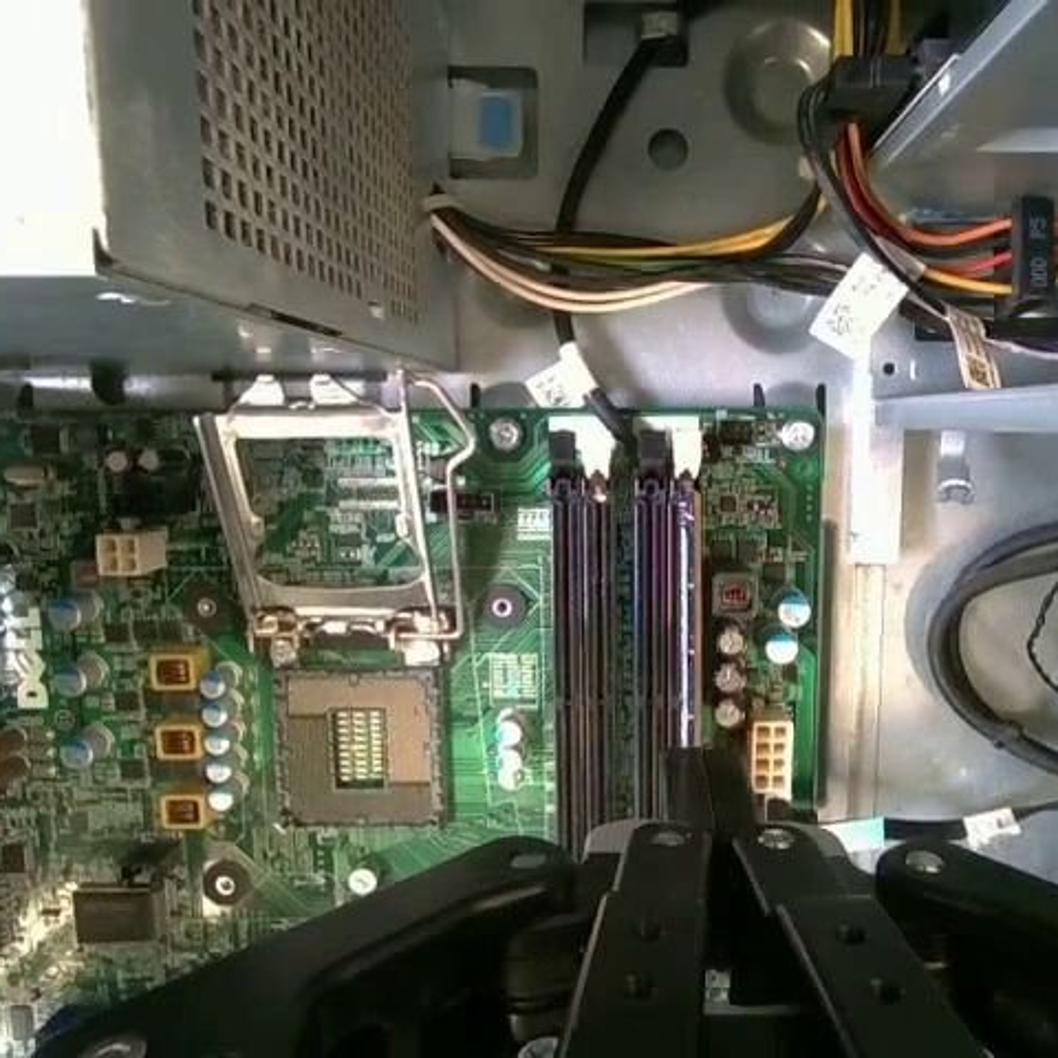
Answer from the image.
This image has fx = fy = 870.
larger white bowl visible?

No

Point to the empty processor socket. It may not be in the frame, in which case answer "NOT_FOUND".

(x=355, y=739)

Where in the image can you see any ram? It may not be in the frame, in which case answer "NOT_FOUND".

(x=688, y=640)

